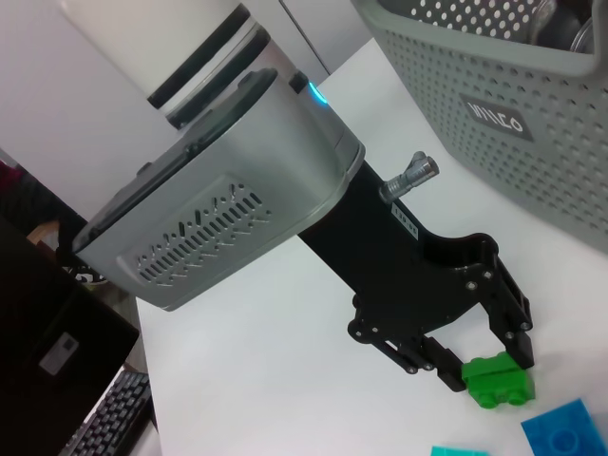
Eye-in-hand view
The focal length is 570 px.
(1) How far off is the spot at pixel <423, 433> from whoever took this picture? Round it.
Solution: 0.33 m.
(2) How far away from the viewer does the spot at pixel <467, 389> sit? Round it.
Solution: 0.33 m.
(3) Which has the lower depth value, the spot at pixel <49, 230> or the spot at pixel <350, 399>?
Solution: The spot at pixel <350, 399>.
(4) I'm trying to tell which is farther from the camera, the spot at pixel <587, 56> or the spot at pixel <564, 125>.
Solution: The spot at pixel <564, 125>.
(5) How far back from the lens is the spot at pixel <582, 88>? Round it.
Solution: 0.23 m.
